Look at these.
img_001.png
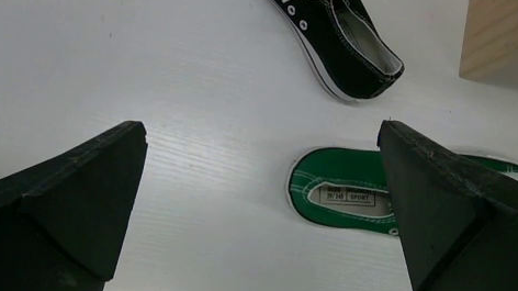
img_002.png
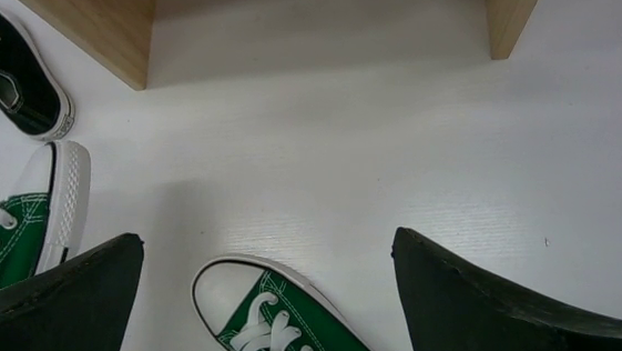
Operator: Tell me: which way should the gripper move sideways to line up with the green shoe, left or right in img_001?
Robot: Right.
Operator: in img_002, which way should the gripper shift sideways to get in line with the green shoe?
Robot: Left.
